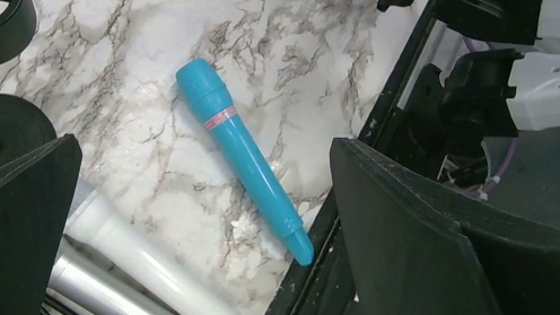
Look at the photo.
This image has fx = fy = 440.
- fingertips to the teal microphone at (241, 150), forward component along the gripper's axis only?
- 16.2 cm
- How far to the side of the end effector does the teal microphone at (241, 150) lie?
- 2.1 cm right
